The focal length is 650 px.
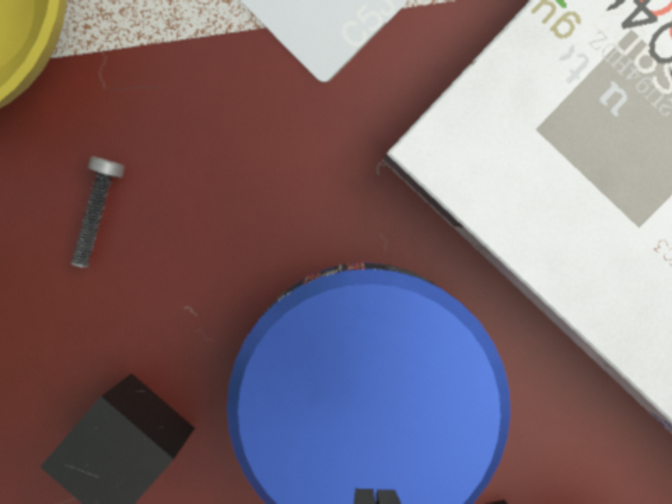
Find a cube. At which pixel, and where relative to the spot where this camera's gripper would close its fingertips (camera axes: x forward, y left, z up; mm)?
[119,445], offset (50, 75, -3)

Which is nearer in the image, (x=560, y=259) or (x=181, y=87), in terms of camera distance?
(x=560, y=259)

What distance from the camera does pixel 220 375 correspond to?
227 millimetres

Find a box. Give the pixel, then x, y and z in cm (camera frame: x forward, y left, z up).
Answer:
[627,200], at (19.8, -8.8, 1.5)

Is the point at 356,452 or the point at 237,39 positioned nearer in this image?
the point at 356,452

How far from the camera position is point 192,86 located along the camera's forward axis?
0.727 feet

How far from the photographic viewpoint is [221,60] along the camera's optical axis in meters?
0.221

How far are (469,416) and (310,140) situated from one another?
0.103 m

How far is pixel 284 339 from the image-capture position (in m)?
0.191

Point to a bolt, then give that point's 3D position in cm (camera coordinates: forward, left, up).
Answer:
[94,209], at (21.6, 8.1, 1.4)

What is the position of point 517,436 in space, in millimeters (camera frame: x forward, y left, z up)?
(228, -63, -64)

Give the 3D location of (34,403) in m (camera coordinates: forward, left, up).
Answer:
(0.228, 0.107, -0.054)

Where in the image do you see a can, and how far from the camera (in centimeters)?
(368, 392), 19.2 centimeters

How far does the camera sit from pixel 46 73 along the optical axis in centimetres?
22.2

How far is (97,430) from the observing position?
0.198m

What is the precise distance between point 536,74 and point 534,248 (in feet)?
0.170

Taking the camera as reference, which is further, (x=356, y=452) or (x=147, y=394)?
(x=147, y=394)

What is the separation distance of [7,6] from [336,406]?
17.1 cm

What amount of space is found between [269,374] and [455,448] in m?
0.059

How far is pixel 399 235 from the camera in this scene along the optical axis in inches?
8.82

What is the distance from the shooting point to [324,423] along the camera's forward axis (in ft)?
0.631
